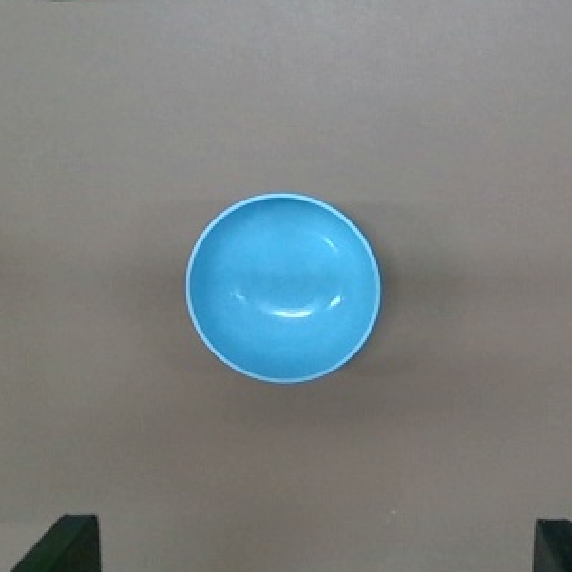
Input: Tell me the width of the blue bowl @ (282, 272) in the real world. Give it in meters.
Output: roughly 0.136 meters
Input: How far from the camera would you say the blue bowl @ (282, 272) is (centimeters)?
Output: roughly 54.8 centimeters
